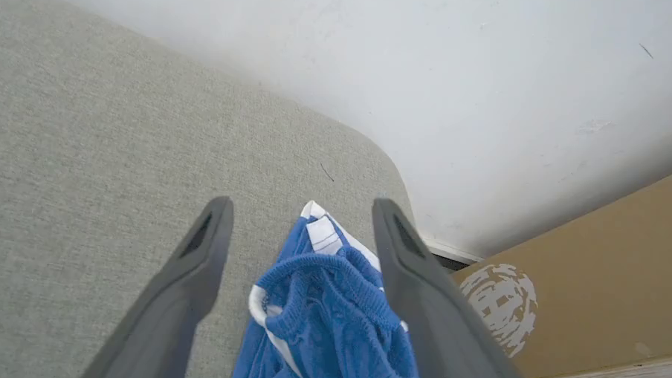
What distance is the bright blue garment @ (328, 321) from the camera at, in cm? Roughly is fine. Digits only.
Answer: 22
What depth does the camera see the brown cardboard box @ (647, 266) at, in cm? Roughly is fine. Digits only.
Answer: 58
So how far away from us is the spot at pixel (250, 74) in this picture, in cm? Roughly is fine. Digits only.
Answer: 46
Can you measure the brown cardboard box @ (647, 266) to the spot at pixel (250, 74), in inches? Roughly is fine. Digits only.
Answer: 25
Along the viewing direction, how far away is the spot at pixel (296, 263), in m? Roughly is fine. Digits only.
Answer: 0.21
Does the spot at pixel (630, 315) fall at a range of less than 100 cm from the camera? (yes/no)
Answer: yes
